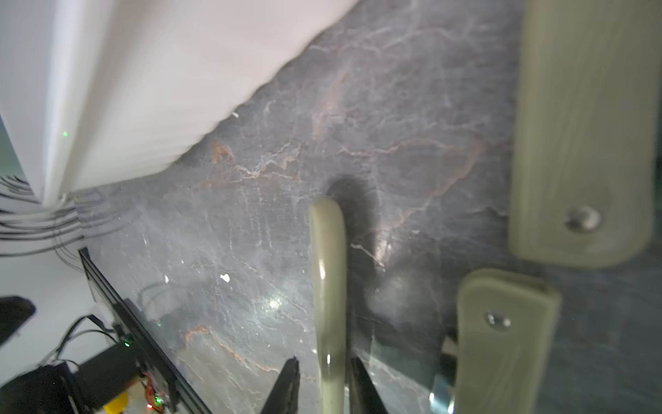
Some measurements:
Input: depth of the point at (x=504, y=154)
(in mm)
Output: 61 mm
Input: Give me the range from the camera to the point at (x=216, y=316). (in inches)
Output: 7.4 in
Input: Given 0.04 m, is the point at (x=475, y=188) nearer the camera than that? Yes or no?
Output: No
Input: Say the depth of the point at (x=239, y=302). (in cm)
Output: 16.0 cm
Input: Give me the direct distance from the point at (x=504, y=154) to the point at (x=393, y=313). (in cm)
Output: 6.4 cm
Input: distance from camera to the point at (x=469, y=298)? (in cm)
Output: 6.7 cm
